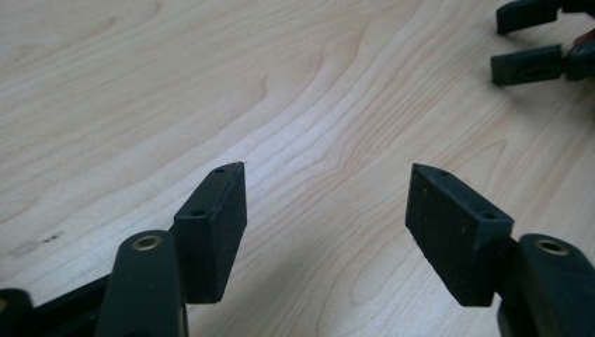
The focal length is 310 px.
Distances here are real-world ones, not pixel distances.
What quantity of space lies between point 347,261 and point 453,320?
0.188 feet

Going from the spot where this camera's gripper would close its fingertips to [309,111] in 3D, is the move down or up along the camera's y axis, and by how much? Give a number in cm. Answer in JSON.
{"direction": "up", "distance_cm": 4.3}

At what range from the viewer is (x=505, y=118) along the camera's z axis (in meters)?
0.21

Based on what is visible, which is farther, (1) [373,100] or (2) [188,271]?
(1) [373,100]

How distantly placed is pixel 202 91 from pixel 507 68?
0.21 m

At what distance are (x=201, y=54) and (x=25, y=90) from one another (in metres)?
0.10

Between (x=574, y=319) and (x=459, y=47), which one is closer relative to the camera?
(x=574, y=319)

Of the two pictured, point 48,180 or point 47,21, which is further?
point 47,21

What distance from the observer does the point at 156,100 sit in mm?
173

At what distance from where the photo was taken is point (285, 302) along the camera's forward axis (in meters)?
0.14

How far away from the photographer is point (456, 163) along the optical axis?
188 mm

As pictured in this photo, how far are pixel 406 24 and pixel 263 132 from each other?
0.536ft

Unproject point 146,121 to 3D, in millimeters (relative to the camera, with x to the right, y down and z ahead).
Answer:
(-82, -26, 166)

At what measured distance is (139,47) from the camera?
0.19 meters

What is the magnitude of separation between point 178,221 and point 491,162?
196 mm

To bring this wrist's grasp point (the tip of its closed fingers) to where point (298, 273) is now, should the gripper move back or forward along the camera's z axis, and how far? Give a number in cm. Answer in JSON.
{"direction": "forward", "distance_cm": 2.8}

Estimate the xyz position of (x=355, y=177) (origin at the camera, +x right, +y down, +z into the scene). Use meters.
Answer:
(0.032, 0.005, 0.171)

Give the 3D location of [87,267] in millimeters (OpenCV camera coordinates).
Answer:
(-89, 42, 128)

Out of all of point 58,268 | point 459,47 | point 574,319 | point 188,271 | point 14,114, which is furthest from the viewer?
point 459,47

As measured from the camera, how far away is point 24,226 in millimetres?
132

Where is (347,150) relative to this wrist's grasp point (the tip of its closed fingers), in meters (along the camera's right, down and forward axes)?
(0.019, -0.018, 0.065)

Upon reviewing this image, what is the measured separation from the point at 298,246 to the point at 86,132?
0.407 feet

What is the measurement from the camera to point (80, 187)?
14.3cm

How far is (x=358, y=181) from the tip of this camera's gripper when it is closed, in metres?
0.06

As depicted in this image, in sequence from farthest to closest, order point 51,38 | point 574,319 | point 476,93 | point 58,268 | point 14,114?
1. point 476,93
2. point 51,38
3. point 14,114
4. point 58,268
5. point 574,319

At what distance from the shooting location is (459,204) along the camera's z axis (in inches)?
2.95

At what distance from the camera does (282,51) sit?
0.21m
